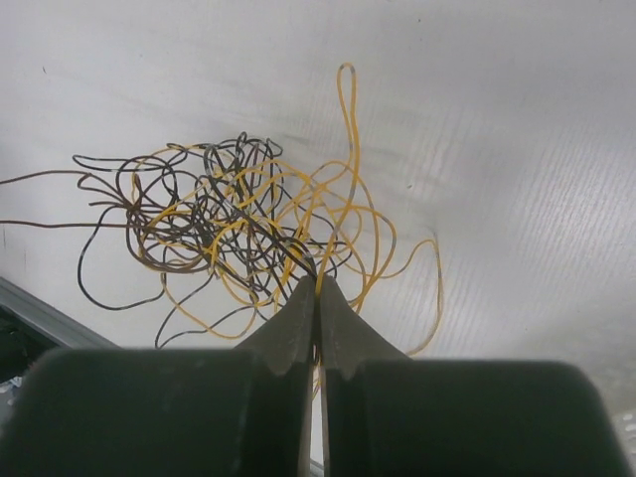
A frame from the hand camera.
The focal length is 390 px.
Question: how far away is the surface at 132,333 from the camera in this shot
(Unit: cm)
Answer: roughly 42.3 cm

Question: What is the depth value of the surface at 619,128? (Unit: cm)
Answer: roughly 22.5 cm

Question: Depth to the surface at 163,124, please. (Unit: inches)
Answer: roughly 13.8 in

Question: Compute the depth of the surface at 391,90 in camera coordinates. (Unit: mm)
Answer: roughly 270 mm

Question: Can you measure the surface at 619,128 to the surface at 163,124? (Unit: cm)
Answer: roughly 34.4 cm

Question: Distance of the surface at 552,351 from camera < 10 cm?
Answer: no

